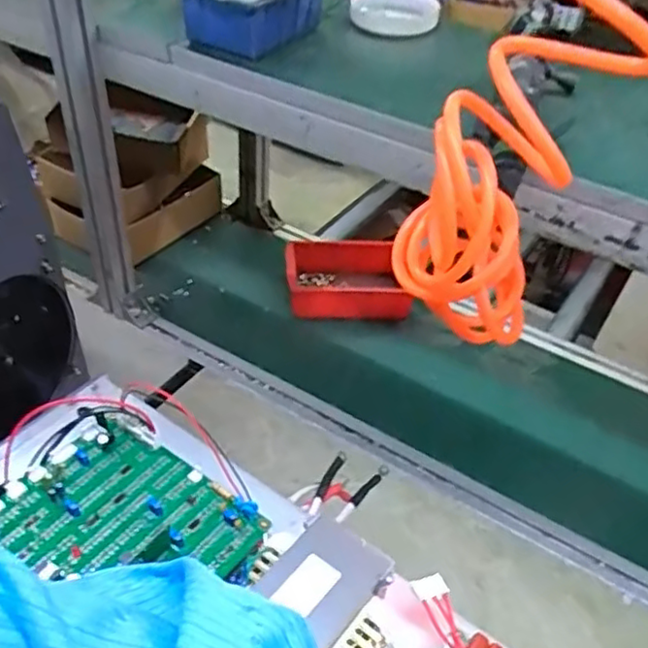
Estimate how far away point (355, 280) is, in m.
1.016
